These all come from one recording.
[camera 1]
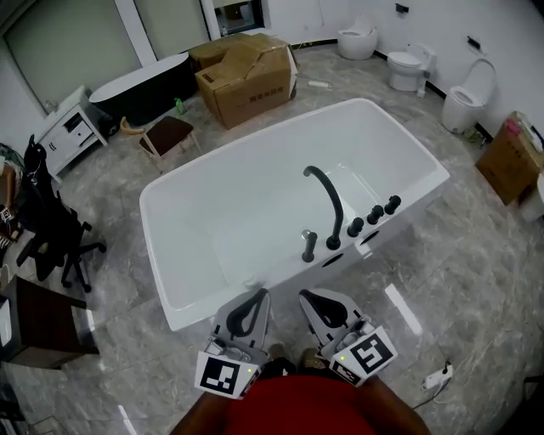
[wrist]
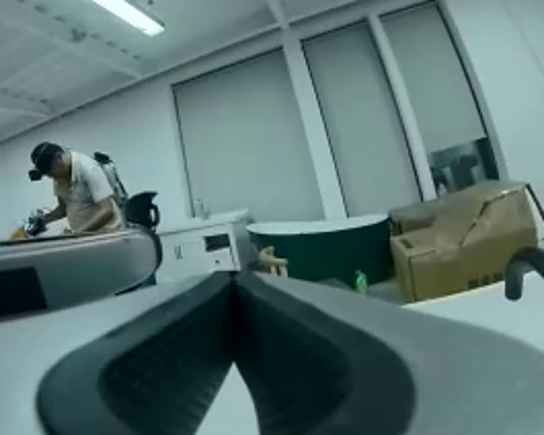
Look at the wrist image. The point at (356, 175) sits 3.32 m from the camera.
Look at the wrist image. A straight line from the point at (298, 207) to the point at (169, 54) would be 2.47 m long.
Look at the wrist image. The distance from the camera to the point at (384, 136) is 3.20 m.
